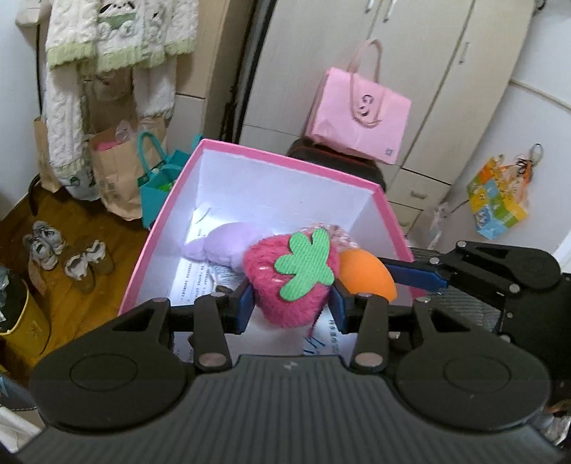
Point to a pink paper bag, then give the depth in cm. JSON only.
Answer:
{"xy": [360, 111], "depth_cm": 80.9}

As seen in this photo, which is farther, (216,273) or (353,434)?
(216,273)

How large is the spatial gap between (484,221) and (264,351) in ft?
3.103

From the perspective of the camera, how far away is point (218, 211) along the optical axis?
0.315 m

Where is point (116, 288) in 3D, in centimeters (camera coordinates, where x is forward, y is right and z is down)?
(84.7, -65.8, 25.9)

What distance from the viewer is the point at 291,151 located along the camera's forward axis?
88.6 centimetres

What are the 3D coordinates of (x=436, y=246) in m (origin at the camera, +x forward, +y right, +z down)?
(1.203, 0.751, 0.125)

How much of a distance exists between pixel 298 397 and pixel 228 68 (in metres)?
1.187

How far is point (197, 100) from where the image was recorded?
972 millimetres

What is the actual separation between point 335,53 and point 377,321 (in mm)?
926

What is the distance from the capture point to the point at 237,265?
22.6 centimetres

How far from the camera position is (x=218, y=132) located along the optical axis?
1.205 meters

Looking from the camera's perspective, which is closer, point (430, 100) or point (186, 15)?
point (186, 15)

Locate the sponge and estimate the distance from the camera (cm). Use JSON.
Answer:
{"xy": [368, 275], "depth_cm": 16.1}

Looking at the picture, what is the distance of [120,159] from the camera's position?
0.753 m

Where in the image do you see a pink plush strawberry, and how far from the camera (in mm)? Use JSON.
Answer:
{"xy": [296, 286], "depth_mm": 126}

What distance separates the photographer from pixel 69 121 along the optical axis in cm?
49.4

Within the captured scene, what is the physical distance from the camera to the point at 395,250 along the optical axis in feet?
0.767

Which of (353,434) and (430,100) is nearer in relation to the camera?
(353,434)

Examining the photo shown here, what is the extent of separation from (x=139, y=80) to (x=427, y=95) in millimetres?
1091

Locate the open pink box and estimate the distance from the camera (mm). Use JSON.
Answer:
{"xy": [286, 164], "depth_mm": 276}

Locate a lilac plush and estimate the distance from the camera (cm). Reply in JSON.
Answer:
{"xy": [228, 243], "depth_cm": 23.7}
